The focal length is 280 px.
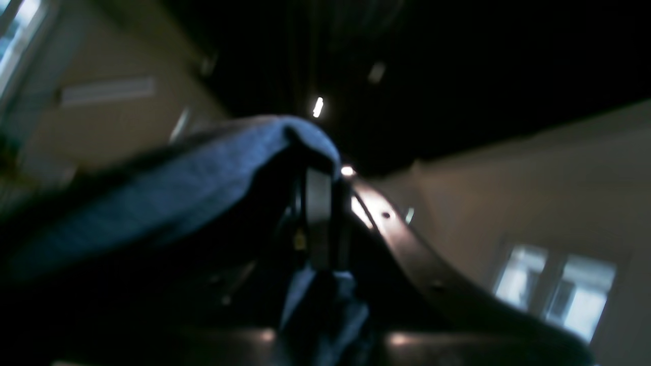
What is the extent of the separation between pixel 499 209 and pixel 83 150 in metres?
3.845

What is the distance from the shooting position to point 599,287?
147.3cm

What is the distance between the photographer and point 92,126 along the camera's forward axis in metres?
2.725

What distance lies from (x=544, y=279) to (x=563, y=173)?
2.211 feet

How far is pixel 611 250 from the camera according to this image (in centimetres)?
150.2

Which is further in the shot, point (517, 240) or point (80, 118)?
point (80, 118)

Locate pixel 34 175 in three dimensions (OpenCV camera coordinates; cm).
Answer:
(-260.4, -7.7, 244.6)

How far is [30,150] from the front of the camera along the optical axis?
2.393 m

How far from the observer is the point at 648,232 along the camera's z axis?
55.13 inches

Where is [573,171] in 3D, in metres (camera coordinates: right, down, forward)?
(1.477, -0.079, 1.651)

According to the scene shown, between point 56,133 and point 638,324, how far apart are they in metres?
4.292

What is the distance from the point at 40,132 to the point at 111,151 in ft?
1.816

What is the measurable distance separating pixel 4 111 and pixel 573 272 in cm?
416.7

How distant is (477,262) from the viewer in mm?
2202

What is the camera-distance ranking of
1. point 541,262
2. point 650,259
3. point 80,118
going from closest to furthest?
1. point 650,259
2. point 541,262
3. point 80,118

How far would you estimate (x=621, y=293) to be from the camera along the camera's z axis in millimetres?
1385

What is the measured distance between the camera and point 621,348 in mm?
1295

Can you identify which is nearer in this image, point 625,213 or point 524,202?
point 625,213

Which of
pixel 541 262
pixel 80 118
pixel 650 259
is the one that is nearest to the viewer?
pixel 650 259

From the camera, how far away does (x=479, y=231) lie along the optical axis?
230.8 centimetres

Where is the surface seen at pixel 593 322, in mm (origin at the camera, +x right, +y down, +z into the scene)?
(1396, 724, 1433)

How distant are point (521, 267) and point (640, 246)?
0.610 meters

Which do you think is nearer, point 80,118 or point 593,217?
point 593,217
